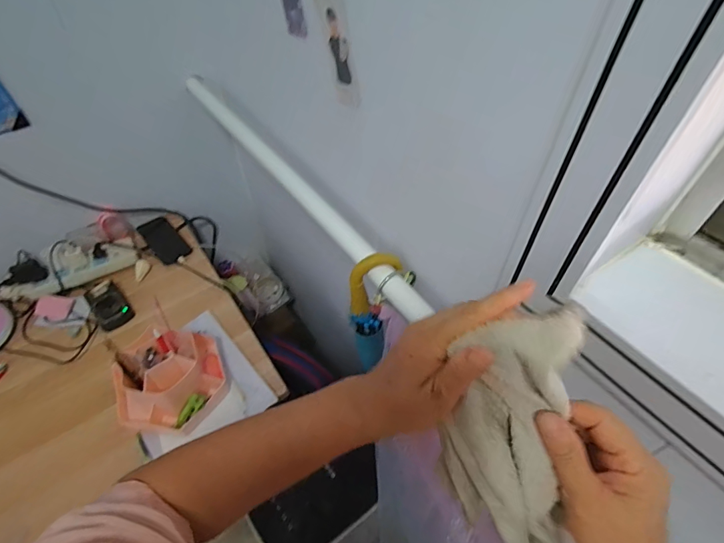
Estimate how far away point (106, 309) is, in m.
0.88
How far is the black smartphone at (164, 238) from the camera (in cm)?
103.1
